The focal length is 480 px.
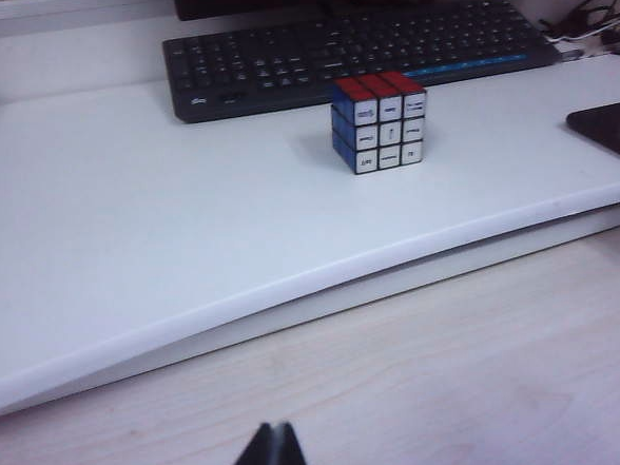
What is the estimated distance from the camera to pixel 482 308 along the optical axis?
31.0 cm

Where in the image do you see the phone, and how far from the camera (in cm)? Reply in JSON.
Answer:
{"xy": [617, 130], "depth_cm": 38.0}

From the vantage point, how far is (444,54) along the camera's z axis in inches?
20.67

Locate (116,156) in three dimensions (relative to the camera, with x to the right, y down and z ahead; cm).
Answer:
(-17.0, -6.7, 42.9)

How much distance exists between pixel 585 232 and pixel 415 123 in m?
0.151

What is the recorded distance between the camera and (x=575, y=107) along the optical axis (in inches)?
17.35

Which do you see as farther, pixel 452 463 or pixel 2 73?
pixel 2 73

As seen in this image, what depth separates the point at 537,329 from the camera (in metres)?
0.293

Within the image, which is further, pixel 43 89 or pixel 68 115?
pixel 43 89

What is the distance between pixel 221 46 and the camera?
53.4 cm

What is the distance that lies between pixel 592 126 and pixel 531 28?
22.9cm

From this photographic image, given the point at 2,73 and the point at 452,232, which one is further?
the point at 2,73

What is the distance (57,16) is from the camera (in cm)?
54.7

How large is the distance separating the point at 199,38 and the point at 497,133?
0.342m

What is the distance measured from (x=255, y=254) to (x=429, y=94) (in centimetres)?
29.7

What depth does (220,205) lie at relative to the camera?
34.9 cm

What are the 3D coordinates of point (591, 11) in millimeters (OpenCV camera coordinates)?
(390, -307, 659)

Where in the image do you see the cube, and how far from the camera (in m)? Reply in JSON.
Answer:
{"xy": [380, 123], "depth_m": 0.356}

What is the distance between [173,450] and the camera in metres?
0.247
